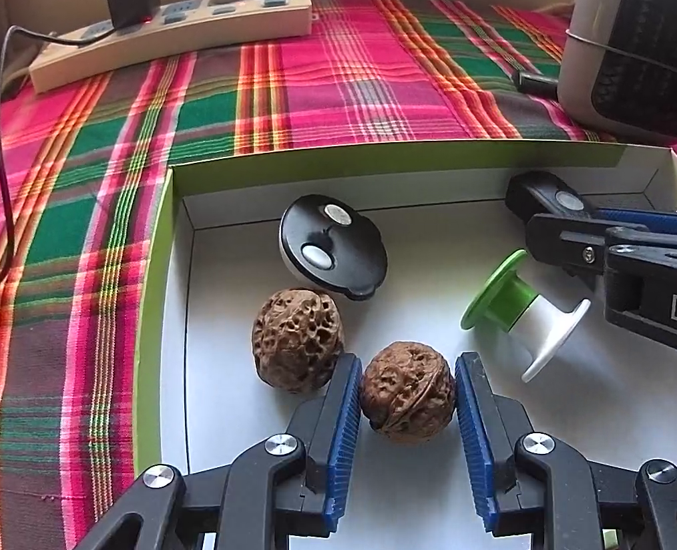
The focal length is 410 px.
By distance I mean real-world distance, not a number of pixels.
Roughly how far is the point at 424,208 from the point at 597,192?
9.6cm

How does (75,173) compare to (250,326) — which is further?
(75,173)

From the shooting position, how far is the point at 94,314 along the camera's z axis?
145mm

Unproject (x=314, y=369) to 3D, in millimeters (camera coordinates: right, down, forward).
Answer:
(-7, 26, 113)

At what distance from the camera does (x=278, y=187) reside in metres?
0.15

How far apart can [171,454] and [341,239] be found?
0.09 m

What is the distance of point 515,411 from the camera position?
88 millimetres

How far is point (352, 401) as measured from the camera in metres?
0.10

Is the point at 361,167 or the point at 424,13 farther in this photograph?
the point at 424,13

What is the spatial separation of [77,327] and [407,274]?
0.442ft

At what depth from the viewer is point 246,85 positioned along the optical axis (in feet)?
0.78

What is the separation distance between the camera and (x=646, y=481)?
0.06 m

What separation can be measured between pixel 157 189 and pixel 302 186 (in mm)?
80

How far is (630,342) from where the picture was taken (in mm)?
133

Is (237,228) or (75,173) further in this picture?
(75,173)

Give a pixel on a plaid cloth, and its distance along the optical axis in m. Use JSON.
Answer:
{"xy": [73, 181], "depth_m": 0.190}

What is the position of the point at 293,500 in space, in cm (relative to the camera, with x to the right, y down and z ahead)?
(-1.0, 4.3, 7.0)

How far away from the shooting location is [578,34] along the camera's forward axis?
0.593ft
